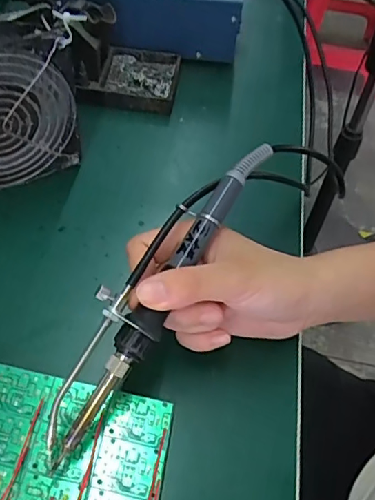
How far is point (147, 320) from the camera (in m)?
0.260
